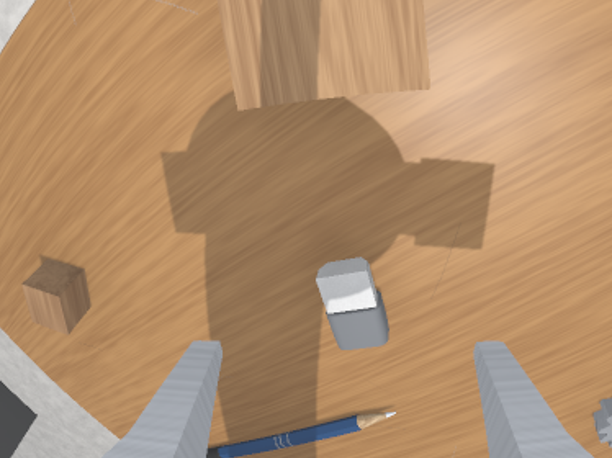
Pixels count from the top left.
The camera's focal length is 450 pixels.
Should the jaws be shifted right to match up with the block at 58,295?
No.
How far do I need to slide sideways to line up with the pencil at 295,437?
3.0 cm left.
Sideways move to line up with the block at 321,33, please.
0.7 cm left.
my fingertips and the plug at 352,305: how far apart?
6.6 cm.
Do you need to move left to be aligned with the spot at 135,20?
Yes.
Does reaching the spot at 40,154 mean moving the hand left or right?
Left.
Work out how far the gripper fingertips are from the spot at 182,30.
12.2 cm.
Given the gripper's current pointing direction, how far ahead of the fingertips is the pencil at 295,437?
5.7 cm.
